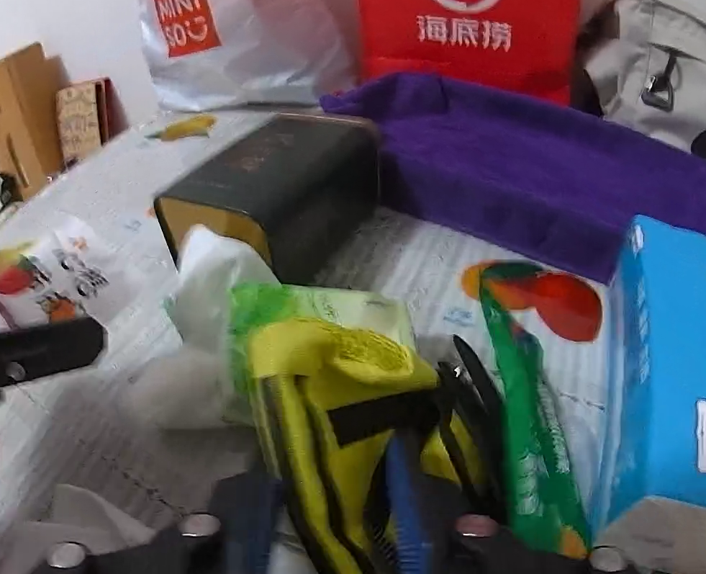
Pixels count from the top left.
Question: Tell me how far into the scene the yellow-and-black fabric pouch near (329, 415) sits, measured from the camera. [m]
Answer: About 0.102 metres

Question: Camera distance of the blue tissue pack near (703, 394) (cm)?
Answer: About 11.2 centimetres

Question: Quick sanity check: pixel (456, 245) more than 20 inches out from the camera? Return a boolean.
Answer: False

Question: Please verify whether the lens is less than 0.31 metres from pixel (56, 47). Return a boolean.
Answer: False

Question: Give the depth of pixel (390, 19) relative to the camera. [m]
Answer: About 0.409 metres

